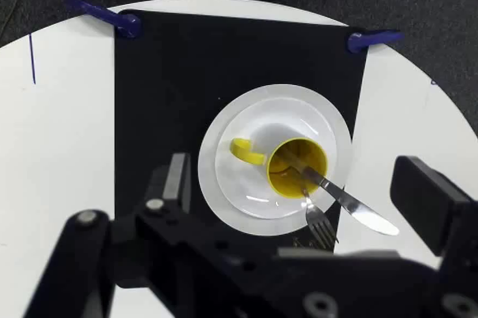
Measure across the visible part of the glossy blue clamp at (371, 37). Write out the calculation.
Real span ≈ 7.8 cm
Edge pixels: (346, 45), (395, 30)
Span in pixels = √((395 - 346)² + (45 - 30)²) = 51 px
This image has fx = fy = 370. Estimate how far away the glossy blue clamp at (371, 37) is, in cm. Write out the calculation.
Distance = focal length × real span / span in pixels = 370 × 7.8 / 51 = 56.6 cm
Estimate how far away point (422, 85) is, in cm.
59.5
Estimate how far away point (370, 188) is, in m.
0.63
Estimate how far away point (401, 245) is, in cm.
66.3
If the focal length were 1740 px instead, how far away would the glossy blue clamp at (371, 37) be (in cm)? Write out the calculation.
Distance = focal length × real span / span in pixels = 1740 × 7.8 / 51 = 266.1 cm
